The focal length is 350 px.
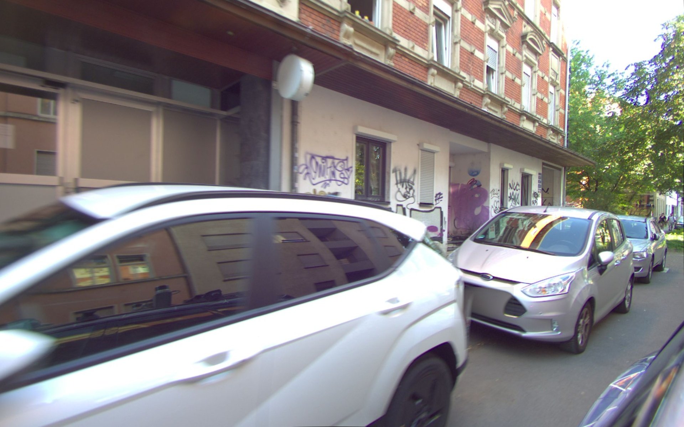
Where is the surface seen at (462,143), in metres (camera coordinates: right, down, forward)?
(3.53, -1.80, 9.97)

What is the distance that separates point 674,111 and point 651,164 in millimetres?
3444

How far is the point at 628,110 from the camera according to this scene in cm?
1807

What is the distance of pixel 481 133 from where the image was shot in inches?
392

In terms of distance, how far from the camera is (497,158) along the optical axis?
1117 centimetres

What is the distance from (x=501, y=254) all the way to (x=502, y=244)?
30 centimetres

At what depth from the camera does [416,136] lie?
823 centimetres

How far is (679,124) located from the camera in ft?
62.7

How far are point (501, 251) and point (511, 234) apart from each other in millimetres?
1700

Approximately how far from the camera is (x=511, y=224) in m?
5.94

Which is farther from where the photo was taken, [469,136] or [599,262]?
[469,136]

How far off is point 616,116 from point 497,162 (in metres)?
13.5

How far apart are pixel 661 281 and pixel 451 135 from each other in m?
5.70

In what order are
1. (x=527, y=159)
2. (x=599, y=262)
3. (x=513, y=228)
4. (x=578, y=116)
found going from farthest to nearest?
(x=578, y=116)
(x=527, y=159)
(x=513, y=228)
(x=599, y=262)

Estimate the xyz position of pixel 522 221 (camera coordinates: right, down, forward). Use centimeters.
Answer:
(301, 19, 577)

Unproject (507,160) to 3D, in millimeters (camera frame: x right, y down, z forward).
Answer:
(5589, -1559, 11636)

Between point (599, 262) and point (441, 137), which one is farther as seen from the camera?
point (441, 137)

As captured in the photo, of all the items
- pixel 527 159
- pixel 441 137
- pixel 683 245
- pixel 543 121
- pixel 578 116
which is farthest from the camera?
pixel 578 116

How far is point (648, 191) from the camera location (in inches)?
1614

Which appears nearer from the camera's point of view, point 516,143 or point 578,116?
point 516,143

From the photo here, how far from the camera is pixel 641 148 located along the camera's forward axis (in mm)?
18899

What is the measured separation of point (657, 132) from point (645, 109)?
50.1 inches

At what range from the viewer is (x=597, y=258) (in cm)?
431
